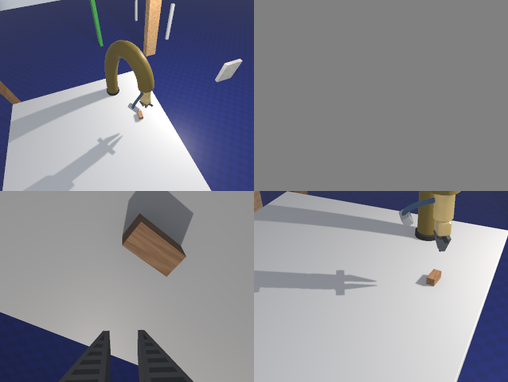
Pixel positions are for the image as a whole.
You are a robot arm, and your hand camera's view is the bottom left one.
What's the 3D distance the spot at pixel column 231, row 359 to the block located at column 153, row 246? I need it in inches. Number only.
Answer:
8.1
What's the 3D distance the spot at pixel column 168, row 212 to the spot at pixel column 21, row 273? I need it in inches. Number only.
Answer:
6.1
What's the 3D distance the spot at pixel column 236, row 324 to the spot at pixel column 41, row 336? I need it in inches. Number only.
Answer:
52.1
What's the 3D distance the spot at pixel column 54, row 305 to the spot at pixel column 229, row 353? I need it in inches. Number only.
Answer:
8.9
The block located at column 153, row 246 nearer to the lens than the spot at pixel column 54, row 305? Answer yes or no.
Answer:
yes
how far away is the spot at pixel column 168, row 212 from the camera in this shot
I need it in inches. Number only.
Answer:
8.4
